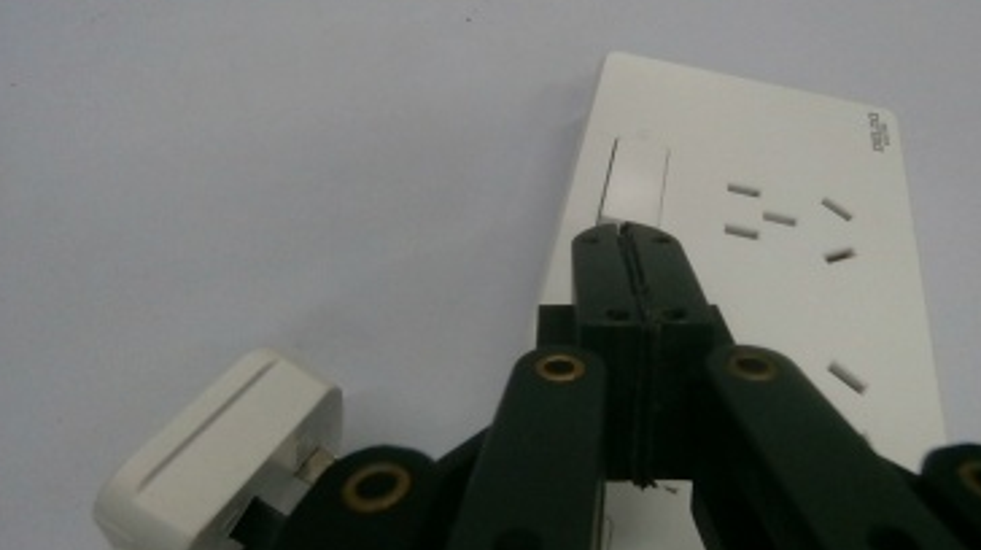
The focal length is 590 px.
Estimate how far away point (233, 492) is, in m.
0.09
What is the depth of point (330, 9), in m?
0.21
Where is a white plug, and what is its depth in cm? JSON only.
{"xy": [233, 448], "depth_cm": 9.2}
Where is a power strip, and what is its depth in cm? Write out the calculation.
Pixel: (747, 165)
Endpoints: (566, 202), (921, 295)
Size in pixels = √((921 - 566)² + (295 - 202)²) = 367 px
Actual size ≈ 8.4 cm
Depth = focal length × actual size / size in pixels = 590 × 8.4 / 367 = 13.5 cm
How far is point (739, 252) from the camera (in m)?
0.14
